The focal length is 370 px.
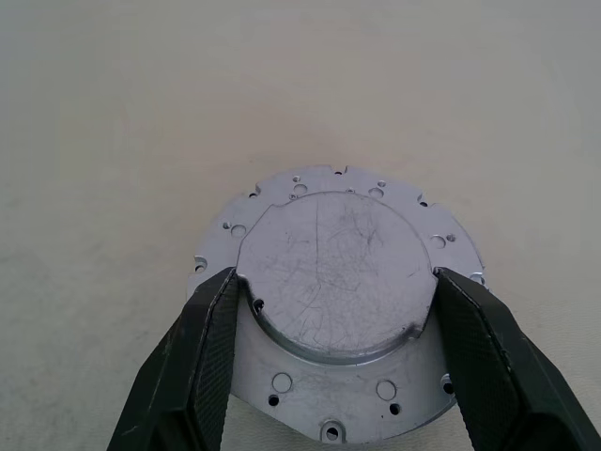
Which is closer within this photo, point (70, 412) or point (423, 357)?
point (423, 357)

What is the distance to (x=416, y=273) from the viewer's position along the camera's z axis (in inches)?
3.93

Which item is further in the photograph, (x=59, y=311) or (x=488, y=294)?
(x=59, y=311)

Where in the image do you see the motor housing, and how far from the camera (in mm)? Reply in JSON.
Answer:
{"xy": [338, 301], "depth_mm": 95}

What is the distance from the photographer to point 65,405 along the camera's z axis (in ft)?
0.379

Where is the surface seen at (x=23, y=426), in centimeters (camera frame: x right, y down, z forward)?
(-8.3, 6.2, 11.3)

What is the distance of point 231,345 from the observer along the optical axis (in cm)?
9.1

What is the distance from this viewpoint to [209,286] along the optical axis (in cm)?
8.8

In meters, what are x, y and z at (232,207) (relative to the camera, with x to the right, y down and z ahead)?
(-0.020, -0.005, 0.117)

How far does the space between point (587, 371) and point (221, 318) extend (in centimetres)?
12.4

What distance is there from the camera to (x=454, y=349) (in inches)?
3.31

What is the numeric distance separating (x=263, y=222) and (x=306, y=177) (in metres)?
0.023

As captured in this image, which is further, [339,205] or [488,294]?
[339,205]

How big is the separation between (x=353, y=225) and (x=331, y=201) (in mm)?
10

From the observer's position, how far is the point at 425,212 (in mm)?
115

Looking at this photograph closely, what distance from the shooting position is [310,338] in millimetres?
89

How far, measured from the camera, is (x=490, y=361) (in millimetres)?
69

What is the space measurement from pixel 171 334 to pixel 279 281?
1.31 inches
